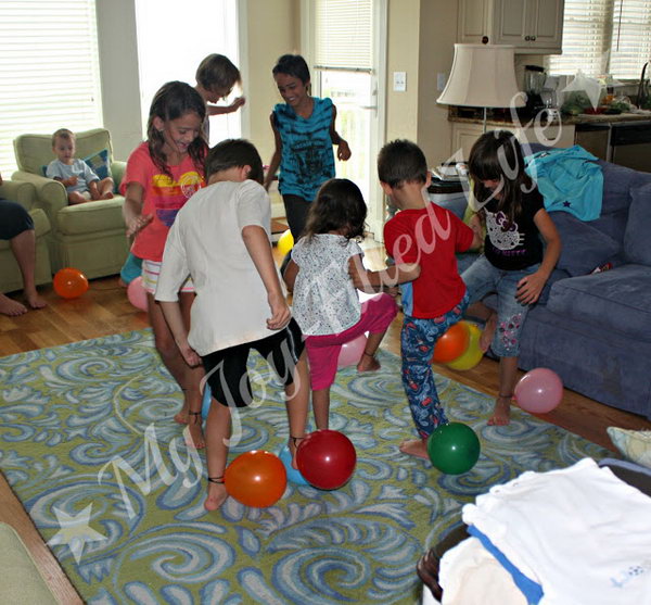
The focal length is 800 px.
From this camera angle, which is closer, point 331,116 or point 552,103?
point 331,116

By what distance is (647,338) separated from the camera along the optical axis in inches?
130

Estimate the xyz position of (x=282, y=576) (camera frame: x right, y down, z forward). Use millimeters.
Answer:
(-127, 809, 2361)

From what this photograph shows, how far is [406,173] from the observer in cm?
275

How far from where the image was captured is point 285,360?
263 centimetres

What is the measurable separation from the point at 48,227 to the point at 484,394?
10.2 ft

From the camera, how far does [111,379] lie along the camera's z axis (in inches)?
150

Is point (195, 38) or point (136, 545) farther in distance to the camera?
point (195, 38)

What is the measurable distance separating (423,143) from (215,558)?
4224mm

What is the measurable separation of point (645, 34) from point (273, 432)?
628 cm

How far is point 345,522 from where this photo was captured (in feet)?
8.64

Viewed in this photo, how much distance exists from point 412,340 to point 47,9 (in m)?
4.41

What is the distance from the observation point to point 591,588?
4.09ft

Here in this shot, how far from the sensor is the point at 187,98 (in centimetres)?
276

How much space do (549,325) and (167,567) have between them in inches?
82.7

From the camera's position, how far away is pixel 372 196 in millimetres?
6598

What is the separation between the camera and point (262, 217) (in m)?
2.38

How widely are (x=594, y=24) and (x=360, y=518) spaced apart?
19.8 ft

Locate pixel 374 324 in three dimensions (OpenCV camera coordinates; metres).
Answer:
(0.20, 0.09, 3.21)

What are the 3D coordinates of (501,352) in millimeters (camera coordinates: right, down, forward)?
(718, 203, 3250)

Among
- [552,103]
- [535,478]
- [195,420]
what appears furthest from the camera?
[552,103]

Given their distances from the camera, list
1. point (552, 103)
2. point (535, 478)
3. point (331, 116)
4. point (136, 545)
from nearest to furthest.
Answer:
point (535, 478), point (136, 545), point (331, 116), point (552, 103)
